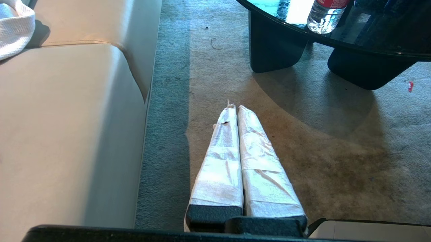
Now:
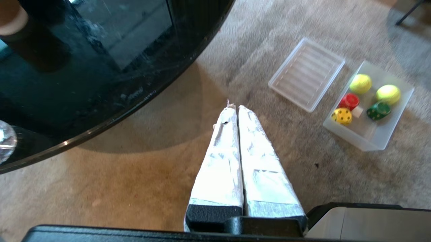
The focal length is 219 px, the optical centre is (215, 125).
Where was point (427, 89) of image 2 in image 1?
out of view
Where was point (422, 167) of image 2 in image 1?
out of view
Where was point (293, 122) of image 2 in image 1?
[345, 154]
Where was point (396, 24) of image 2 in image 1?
out of view
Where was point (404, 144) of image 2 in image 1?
out of view
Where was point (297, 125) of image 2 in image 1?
[349, 158]
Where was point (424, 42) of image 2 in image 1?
out of view
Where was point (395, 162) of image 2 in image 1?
out of view
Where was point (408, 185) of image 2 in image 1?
out of view
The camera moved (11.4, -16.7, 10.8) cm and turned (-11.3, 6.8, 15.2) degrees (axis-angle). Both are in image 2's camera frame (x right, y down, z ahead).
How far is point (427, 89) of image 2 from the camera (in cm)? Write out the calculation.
Same point in image 1: out of view, so can't triangulate
Estimated depth ≈ 79.9 cm
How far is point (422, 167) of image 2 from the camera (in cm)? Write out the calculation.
Same point in image 1: out of view, so can't triangulate
Estimated depth ≈ 70.8 cm
